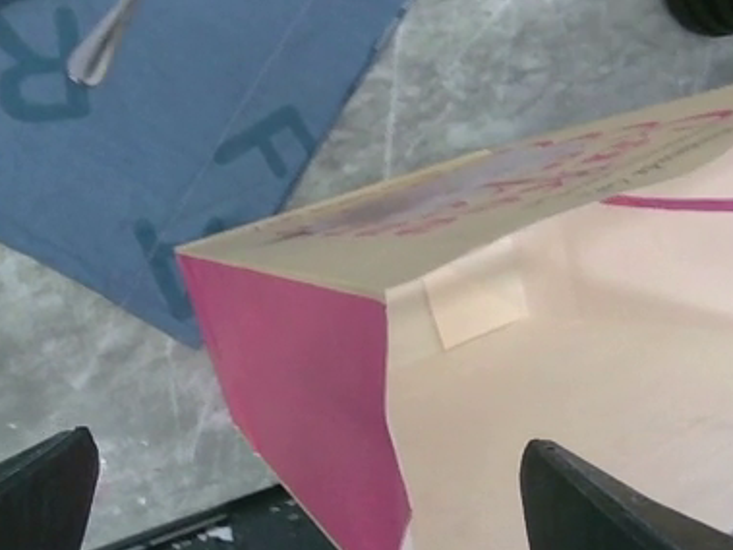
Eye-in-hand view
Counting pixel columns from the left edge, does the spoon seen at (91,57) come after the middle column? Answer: no
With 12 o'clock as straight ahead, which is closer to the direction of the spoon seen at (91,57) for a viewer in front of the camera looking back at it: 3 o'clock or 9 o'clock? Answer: 3 o'clock
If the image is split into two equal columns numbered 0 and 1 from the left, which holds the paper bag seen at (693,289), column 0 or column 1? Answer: column 1
